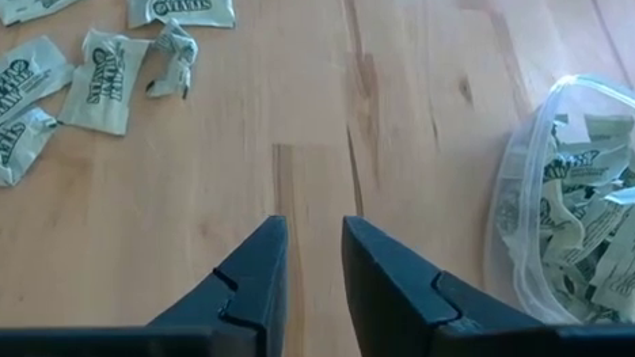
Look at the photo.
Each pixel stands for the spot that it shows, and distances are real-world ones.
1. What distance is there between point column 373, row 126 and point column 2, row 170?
18.7 cm
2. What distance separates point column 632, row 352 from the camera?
3.8 cm
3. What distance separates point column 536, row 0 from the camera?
34.1 cm
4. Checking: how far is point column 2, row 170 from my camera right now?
18.1 cm
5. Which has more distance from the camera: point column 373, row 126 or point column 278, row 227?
Point column 373, row 126
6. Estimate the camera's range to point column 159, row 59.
22.7 cm
